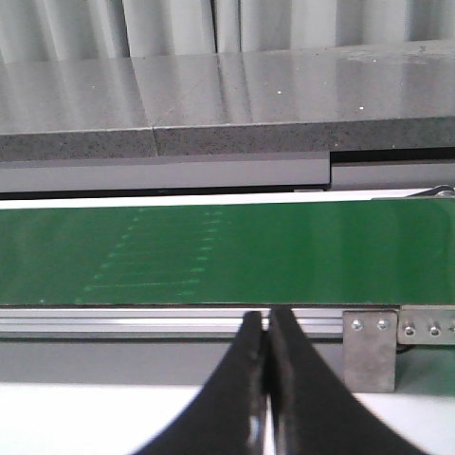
What's the actual width across the metal bracket? Use centimetres.
3.3
Depth estimate for the metal bracket, please. Use centimetres.
29.8
